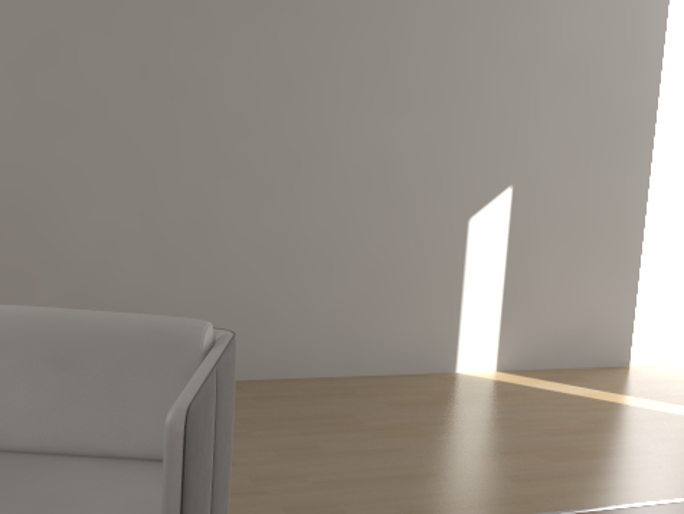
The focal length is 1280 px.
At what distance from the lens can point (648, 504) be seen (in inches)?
172

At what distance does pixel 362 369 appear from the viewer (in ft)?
19.9

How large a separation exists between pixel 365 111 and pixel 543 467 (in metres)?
1.95

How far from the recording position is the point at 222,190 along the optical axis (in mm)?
5681

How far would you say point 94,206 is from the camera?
5481 mm

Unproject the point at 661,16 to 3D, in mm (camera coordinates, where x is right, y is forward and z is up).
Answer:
(1622, 6424, 1225)

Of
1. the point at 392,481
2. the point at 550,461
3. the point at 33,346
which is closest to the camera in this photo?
the point at 33,346

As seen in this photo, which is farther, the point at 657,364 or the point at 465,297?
the point at 657,364

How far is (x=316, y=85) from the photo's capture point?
5.77 m

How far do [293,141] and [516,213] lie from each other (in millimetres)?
1216

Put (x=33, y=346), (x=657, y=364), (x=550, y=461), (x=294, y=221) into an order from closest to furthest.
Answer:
1. (x=33, y=346)
2. (x=550, y=461)
3. (x=294, y=221)
4. (x=657, y=364)

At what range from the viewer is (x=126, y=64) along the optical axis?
5444 mm

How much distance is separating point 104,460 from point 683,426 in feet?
9.84

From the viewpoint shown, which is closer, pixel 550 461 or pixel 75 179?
pixel 550 461

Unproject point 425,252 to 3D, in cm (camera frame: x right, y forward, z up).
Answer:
(40, 611, 2)

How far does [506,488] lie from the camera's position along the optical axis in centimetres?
447

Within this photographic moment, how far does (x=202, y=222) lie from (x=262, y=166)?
14.3 inches

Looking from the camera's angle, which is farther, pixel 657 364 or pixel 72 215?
pixel 657 364

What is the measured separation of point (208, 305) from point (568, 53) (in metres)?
2.15

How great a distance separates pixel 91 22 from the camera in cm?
537

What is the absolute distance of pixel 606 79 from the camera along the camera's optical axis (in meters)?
6.35

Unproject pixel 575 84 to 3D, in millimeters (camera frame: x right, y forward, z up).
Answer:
(1153, 6287, 857)

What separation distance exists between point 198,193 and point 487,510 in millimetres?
2113
